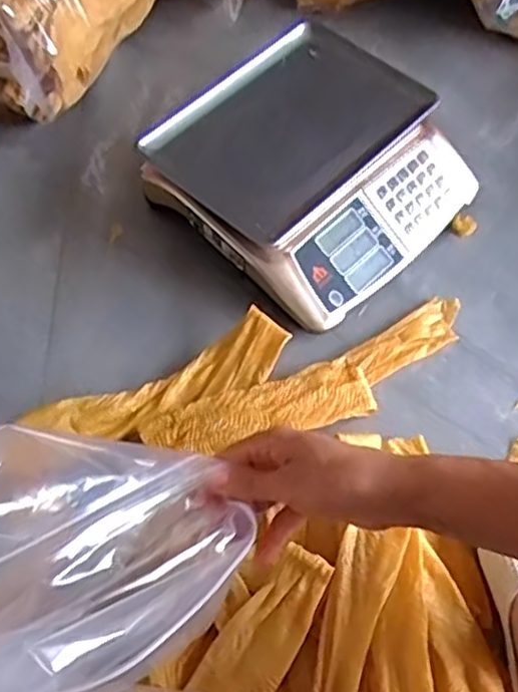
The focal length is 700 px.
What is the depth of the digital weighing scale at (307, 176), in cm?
91.3
